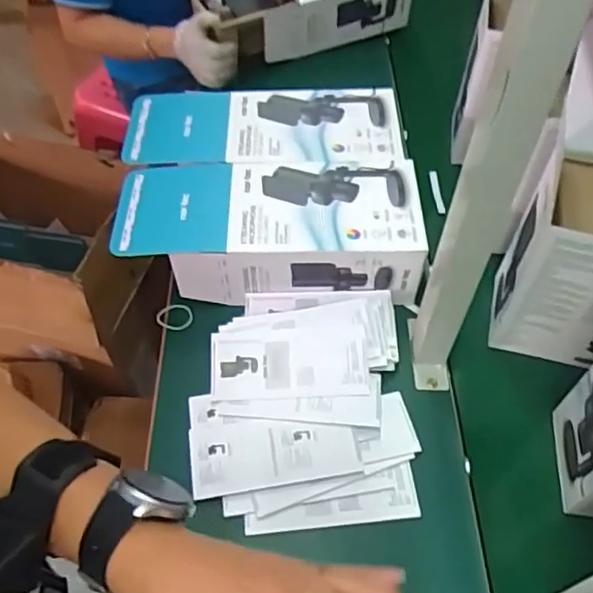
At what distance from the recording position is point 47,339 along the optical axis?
3.883ft

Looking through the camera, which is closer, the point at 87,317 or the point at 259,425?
the point at 259,425

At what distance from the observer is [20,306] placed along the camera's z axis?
3.673ft

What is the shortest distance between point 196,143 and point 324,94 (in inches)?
7.87

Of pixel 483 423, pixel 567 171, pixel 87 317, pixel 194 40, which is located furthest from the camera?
pixel 87 317

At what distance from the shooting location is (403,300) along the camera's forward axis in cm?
78.1

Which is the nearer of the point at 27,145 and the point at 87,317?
the point at 87,317

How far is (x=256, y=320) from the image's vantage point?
0.73 meters

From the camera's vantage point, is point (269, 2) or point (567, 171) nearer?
point (567, 171)

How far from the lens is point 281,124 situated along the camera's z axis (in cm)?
82.9

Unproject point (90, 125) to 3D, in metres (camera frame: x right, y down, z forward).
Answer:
(-0.493, -0.410, 1.447)

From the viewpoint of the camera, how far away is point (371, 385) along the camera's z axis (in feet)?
2.31

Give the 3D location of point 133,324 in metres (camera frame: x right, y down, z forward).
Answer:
(-0.344, 0.059, 1.280)

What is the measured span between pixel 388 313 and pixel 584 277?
0.765 feet

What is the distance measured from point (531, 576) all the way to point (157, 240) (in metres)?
0.62

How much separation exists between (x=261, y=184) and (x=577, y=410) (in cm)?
44.8

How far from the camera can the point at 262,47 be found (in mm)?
1112

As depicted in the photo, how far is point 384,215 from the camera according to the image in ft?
2.37

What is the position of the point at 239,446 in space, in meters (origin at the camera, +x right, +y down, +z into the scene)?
(-0.062, 0.162, 0.658)

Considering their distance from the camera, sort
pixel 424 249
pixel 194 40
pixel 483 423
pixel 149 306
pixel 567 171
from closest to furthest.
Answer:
pixel 567 171 → pixel 424 249 → pixel 483 423 → pixel 194 40 → pixel 149 306

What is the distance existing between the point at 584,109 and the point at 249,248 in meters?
0.40

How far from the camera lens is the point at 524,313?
2.244 feet

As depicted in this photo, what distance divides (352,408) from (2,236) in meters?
1.07
